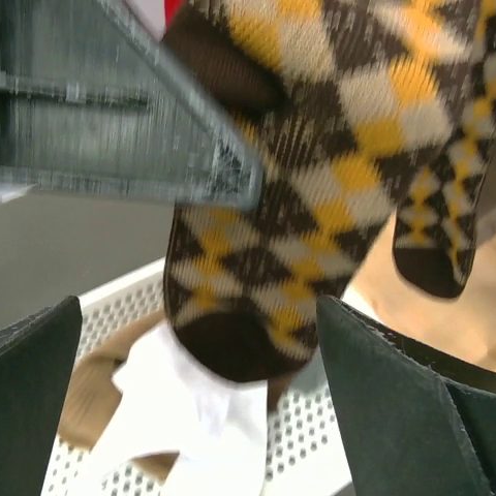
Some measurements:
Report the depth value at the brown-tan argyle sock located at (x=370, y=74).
10.4 cm.
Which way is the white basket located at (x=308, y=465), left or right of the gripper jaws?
Right.
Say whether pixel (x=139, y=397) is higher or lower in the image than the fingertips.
Lower.
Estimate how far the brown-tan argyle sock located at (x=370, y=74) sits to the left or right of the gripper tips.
Right 4.6 cm.
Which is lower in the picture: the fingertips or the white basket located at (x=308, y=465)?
The white basket located at (x=308, y=465).
